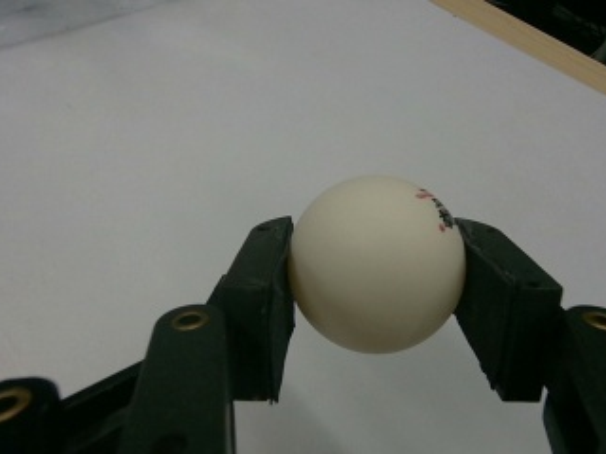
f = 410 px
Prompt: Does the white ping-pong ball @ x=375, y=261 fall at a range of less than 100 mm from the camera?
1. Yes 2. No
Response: 1

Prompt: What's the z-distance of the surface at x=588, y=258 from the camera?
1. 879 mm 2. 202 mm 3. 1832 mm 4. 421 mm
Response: 2

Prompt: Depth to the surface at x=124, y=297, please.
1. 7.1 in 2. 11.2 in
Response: 1

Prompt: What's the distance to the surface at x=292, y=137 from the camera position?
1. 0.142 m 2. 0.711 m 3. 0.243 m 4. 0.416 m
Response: 3

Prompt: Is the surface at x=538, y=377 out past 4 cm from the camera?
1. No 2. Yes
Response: 2

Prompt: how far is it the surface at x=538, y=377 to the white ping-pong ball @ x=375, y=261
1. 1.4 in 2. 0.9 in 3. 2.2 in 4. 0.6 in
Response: 1

